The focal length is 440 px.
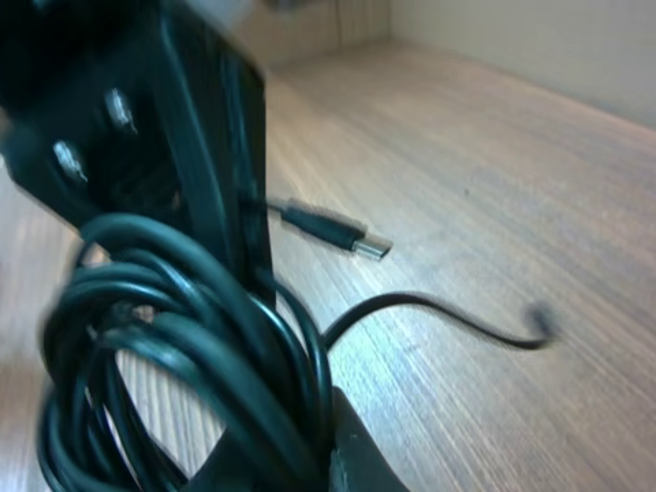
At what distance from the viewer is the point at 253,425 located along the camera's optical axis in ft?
0.24

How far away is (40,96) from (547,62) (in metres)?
0.66

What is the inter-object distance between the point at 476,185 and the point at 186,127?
411mm

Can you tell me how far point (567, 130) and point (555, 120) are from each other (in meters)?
0.03

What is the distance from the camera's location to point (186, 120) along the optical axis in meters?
0.11

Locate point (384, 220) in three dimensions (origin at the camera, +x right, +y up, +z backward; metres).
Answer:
(0.056, 0.025, -0.446)

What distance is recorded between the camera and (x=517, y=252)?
0.39 metres

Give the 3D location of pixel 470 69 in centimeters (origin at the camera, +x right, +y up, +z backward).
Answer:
(22.8, 28.5, -72.3)

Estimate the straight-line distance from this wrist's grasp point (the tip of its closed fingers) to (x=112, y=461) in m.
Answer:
0.06

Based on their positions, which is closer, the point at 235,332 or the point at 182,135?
the point at 235,332

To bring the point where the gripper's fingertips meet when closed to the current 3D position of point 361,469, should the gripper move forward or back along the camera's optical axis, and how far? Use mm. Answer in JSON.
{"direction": "back", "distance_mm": 34}

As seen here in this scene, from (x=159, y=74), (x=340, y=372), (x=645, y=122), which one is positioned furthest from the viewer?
(x=645, y=122)

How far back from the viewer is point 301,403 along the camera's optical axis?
3.42 inches

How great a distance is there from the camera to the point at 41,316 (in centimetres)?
40.5

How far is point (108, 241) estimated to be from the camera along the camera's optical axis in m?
0.10

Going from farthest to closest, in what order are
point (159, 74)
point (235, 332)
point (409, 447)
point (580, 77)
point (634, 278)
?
1. point (580, 77)
2. point (634, 278)
3. point (409, 447)
4. point (159, 74)
5. point (235, 332)

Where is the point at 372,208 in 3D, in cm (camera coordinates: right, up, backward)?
(4.5, 3.9, -46.4)

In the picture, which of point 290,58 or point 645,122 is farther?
point 290,58

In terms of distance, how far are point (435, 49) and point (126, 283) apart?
849 mm

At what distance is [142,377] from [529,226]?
1.162ft

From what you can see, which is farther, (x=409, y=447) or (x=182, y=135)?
(x=409, y=447)

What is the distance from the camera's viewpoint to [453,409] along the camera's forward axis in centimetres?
28.4

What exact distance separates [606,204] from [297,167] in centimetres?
32.9

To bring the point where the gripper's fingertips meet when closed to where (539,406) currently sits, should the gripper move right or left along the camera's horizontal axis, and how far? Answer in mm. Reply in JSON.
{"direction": "right", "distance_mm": 135}

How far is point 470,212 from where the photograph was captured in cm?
43.7

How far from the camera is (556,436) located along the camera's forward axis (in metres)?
0.26

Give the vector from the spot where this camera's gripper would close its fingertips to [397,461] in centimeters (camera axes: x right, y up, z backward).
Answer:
(4.6, -9.2, -16.9)
